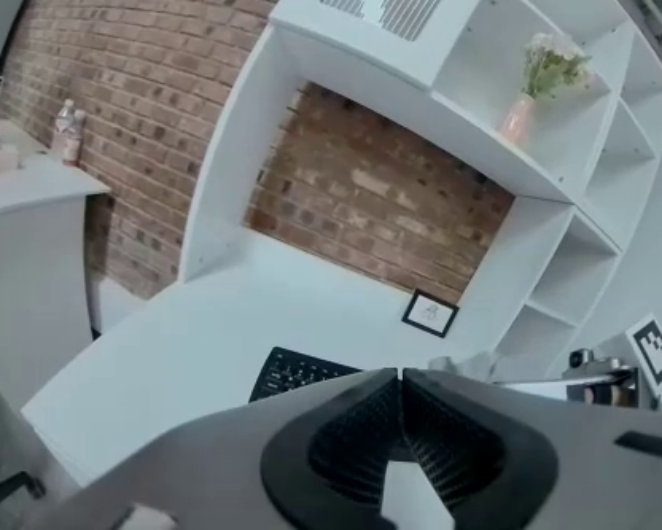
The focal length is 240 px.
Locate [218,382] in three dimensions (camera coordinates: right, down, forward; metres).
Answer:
(-0.164, 0.164, 0.329)

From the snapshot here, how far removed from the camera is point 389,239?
0.732 meters

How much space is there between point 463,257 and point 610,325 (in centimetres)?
51.7

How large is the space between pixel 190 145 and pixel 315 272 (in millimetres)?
564

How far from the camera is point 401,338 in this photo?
62.0 cm

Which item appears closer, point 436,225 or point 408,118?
point 408,118

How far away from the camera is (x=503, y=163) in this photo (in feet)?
1.345

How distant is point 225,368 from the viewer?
0.356 metres

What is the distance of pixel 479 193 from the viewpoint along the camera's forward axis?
649mm

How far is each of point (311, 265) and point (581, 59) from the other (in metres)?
0.809

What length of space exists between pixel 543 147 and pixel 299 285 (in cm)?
80.8

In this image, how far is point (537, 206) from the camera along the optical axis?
46.8 cm

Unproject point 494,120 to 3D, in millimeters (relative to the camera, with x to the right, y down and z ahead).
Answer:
(422, -402, 489)

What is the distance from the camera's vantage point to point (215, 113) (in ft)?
2.166

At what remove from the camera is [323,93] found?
60.7cm

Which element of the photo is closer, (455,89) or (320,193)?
(455,89)

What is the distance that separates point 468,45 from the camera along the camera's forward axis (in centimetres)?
43.0

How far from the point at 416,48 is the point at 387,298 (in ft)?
2.037

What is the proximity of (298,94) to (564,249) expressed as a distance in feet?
3.226

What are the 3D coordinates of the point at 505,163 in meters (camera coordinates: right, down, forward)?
(0.367, -0.225, 0.405)

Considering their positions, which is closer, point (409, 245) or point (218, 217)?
point (218, 217)
